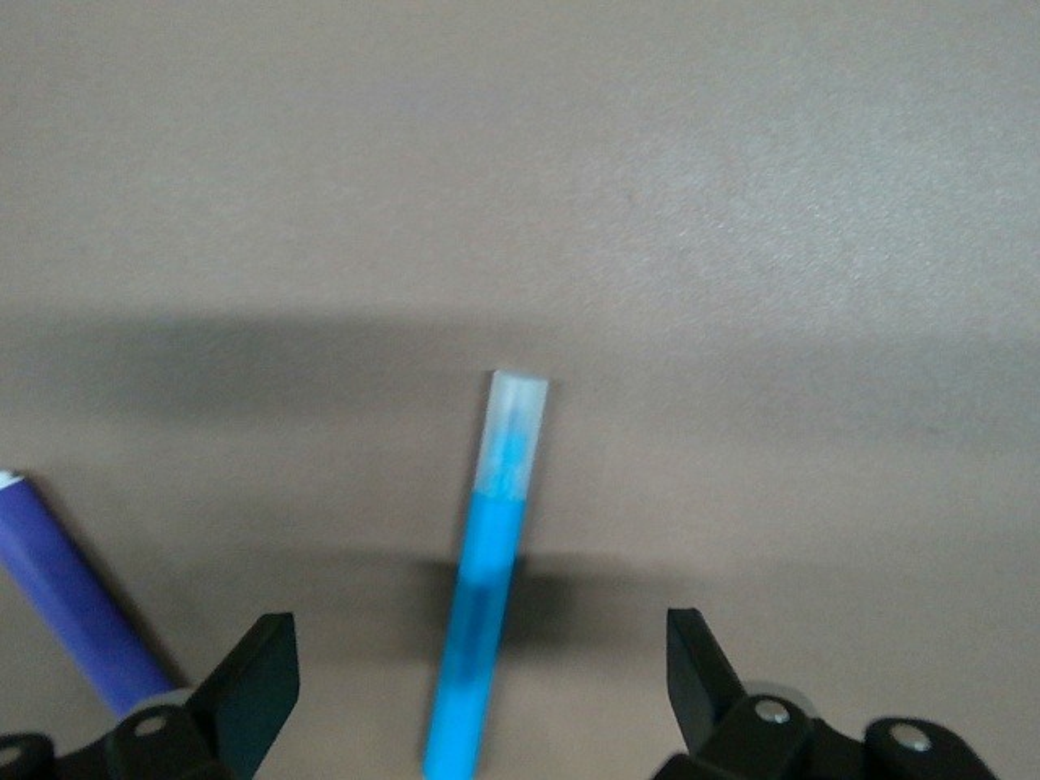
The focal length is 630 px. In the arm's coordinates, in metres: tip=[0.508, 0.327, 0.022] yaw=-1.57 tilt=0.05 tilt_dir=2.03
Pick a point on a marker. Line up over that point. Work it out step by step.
Marker: at (488, 561)
Spot straight below the gripper: (487, 594)
Error right in the picture ≈ 0.000 m
Error up in the picture ≈ 0.010 m
Picture right, in the arm's axes = (cos(yaw), sin(yaw)) = (cos(-1.57), sin(-1.57)) = (0.001, -1.000)
Picture up, in the arm's axes = (-sin(yaw), cos(yaw)) = (1.000, 0.001)
Move = error right × picture right + error up × picture up = 0.000 × (0.001, -1.000) + 0.010 × (1.000, 0.001) = (0.010, 0.000) m
Target = tip + move = (0.508, 0.327) + (0.010, 0.000) = (0.518, 0.327) m
Length of the move = √(0.010² + 0.000²) = 0.010 m
Already lined up (within 0.02 m)? 0.010 < 0.02, so yes
